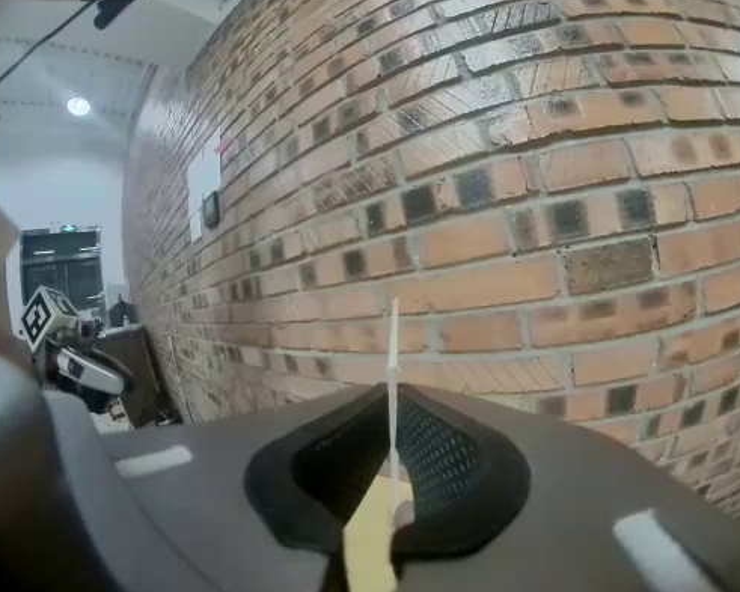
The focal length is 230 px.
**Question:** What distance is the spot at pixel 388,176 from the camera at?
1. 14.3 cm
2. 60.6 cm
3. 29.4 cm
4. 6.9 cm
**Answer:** 3. 29.4 cm

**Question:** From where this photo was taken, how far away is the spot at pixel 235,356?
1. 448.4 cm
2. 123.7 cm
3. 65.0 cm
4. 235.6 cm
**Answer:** 3. 65.0 cm

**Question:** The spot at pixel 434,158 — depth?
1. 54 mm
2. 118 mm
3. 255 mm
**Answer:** 3. 255 mm

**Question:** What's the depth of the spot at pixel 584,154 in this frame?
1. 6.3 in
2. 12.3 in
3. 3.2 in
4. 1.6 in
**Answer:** 1. 6.3 in

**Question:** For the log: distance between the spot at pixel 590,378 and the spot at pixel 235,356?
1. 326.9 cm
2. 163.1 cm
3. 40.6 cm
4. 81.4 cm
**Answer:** 4. 81.4 cm

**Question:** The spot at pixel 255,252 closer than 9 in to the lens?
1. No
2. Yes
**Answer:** 1. No

